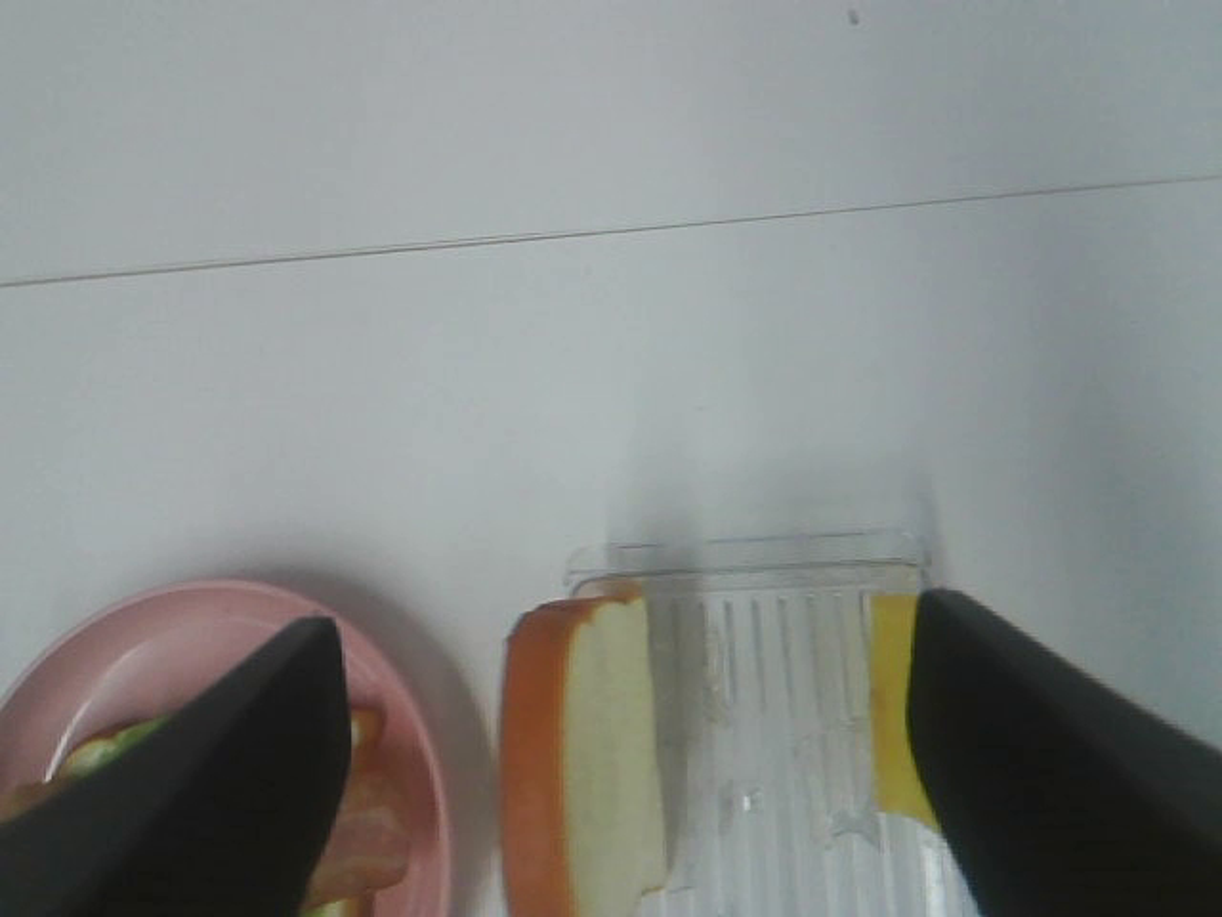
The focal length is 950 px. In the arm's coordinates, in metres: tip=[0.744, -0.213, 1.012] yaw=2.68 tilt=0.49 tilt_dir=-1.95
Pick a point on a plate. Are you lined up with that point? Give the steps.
Plate: at (142, 658)
Spot straight below the gripper: (623, 582)
Offset right in the picture ≈ -0.204 m
Offset up in the picture ≈ -0.032 m
Picture right, in the arm's axes = (cos(yaw), sin(yaw)) = (cos(2.68), sin(2.68)) = (-0.895, 0.445)
Picture up, in the arm's axes = (-sin(yaw), cos(yaw)) = (-0.445, -0.895)
Move = offset right × picture right + offset up × picture up = -0.204 × (-0.895, 0.445) + (-0.032) × (-0.445, -0.895) = (0.197, -0.062) m
New position = tip + move = (0.744, -0.213) + (0.197, -0.062) = (0.941, -0.275) m
Length of the move = √(0.197² + (-0.062)²) = 0.207 m
Lined up (within 0.02 m)? 0.207 ≥ 0.02, so no
